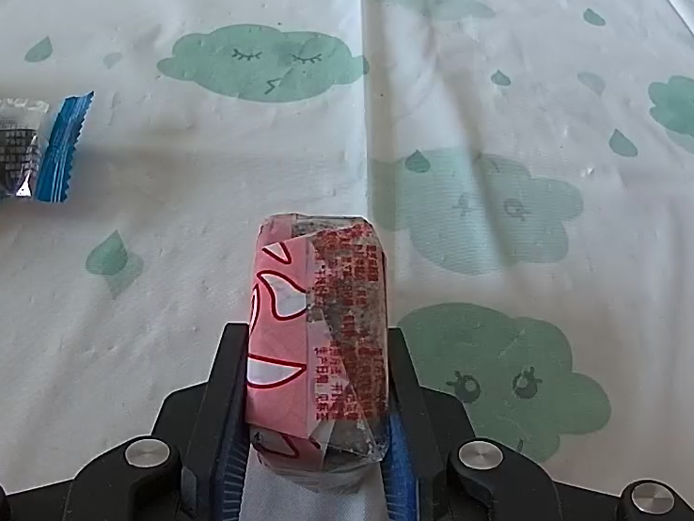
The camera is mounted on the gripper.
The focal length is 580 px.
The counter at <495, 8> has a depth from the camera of 23cm.
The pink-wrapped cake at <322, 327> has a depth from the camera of 10cm.
